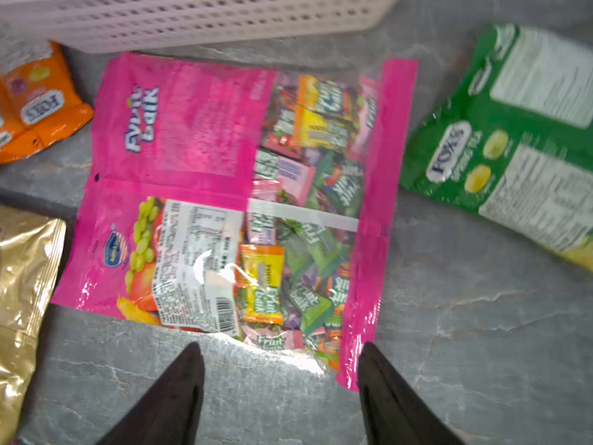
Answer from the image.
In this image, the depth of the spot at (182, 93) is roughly 18.9 cm.
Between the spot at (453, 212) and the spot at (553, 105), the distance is 8.4 cm.
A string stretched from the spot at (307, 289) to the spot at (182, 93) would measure 16.9 cm.
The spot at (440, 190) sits 19.1 cm from the camera.
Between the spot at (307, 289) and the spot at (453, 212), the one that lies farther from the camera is the spot at (453, 212).
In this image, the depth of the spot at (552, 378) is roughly 19.8 cm.
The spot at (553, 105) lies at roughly 17.5 cm from the camera.
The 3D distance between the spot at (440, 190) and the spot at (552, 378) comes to 15.1 cm.
